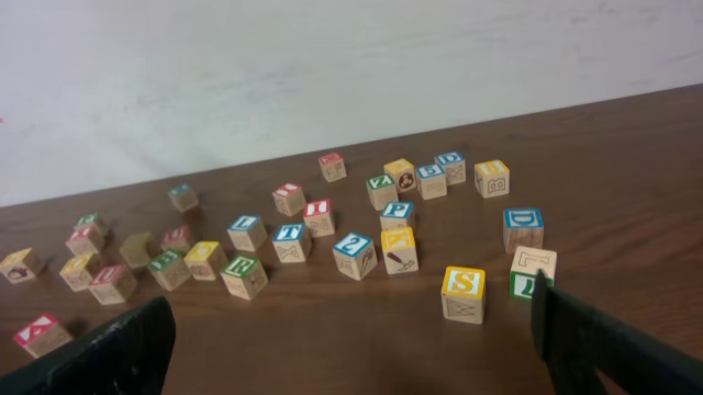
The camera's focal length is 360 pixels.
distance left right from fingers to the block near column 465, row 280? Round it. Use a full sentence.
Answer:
Centering the tool tip on the block near column 465, row 280 calls for a sideways translation of 9cm right.
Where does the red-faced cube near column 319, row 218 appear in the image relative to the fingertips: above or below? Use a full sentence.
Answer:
In the image, the red-faced cube near column 319, row 218 is above the fingertips.
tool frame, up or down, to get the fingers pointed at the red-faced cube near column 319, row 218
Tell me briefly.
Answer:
It's down in the gripper's frame.
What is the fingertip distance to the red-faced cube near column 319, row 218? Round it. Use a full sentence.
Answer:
Measured from the fingertips, the red-faced cube near column 319, row 218 is 31cm away.
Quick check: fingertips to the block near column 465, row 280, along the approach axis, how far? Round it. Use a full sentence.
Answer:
Looking down the gripper's axis, the fingertips are behind the block near column 465, row 280 by 15cm.
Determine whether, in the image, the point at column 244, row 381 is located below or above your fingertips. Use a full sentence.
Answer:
The point at column 244, row 381 appears below the fingertips in the image.
